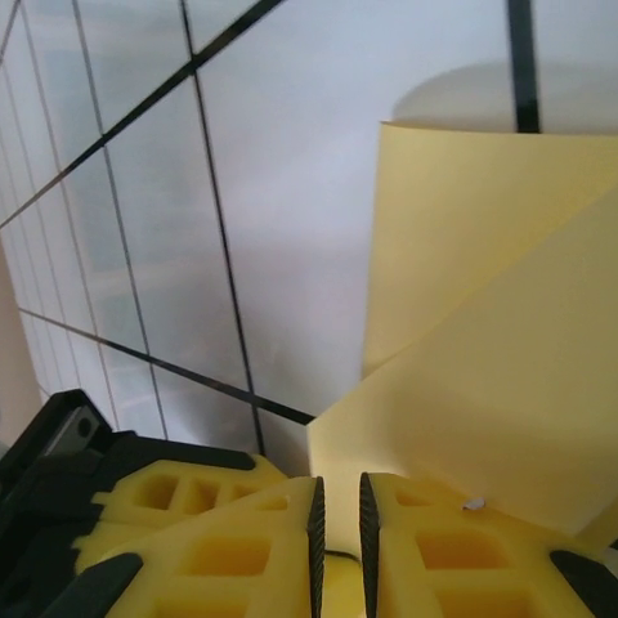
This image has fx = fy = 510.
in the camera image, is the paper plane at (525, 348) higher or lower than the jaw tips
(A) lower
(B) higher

(B)

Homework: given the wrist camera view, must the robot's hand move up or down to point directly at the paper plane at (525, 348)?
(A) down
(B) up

(B)

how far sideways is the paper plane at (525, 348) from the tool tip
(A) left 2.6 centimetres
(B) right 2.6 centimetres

(B)

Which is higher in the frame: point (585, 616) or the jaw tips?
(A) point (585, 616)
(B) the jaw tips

(B)

